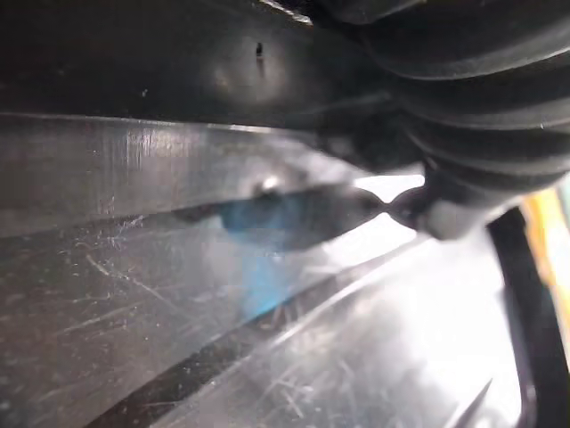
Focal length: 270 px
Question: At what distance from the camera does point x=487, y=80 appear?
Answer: About 78 mm from the camera.

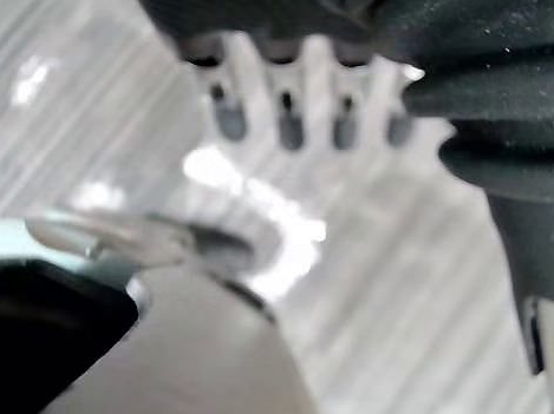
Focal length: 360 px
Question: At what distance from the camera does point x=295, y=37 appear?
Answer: About 99 mm from the camera.

